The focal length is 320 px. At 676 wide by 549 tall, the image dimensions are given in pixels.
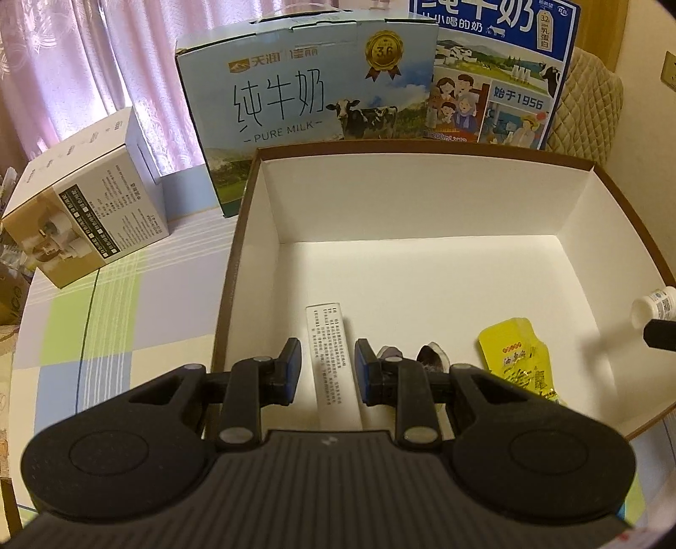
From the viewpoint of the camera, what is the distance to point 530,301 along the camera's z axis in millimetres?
267

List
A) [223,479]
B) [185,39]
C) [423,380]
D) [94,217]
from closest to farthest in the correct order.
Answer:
1. [223,479]
2. [423,380]
3. [185,39]
4. [94,217]

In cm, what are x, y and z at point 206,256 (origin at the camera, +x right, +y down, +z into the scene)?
(-13.0, -1.3, 31.8)

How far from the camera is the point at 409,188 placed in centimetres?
26.6

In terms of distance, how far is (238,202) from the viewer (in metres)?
0.34

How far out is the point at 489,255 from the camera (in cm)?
30.1

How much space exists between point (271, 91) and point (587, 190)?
34.0 centimetres

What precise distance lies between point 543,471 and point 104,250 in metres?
0.40

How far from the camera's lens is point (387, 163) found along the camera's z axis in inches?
9.64

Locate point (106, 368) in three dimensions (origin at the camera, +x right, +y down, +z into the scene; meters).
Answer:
(-0.217, 0.097, 0.240)

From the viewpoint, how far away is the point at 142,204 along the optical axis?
29.0 cm

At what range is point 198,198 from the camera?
1.230 ft

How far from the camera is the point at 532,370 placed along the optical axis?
0.21 m

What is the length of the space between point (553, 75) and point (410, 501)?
470 mm

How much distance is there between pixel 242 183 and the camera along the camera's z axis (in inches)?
12.75

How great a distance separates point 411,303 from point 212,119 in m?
0.25

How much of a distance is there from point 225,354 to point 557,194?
0.34 m

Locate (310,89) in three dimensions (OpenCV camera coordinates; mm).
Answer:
(-19, -174, 270)

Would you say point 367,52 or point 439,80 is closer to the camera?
point 367,52

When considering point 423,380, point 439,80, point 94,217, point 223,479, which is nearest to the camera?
point 223,479

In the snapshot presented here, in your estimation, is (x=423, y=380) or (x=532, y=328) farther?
(x=532, y=328)

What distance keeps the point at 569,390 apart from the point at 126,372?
16.05 inches
